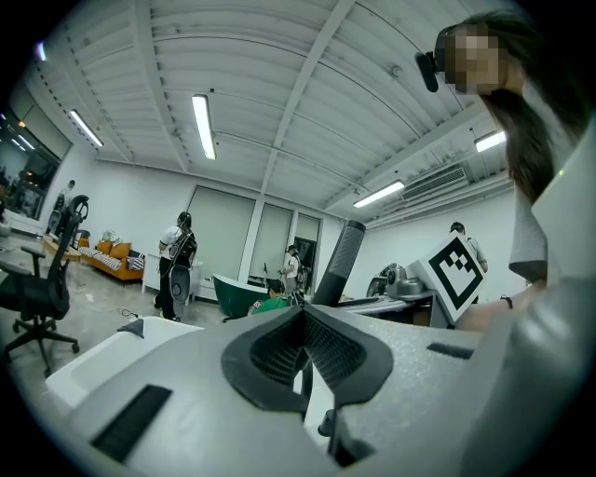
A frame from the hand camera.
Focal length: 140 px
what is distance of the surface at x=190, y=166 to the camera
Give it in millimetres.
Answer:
The camera is 2639 millimetres from the surface at x=190, y=166.
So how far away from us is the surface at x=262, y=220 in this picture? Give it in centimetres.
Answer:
About 344.8 centimetres from the camera.
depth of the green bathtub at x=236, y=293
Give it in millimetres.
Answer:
I'd estimate 2191 millimetres.
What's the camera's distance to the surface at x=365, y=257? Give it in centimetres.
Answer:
It's roughly 416.0 centimetres from the lens.
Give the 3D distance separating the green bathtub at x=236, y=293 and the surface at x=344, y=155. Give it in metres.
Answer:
Just about 2.951 metres.
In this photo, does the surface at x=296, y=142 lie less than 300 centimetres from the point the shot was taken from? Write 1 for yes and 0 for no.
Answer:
1
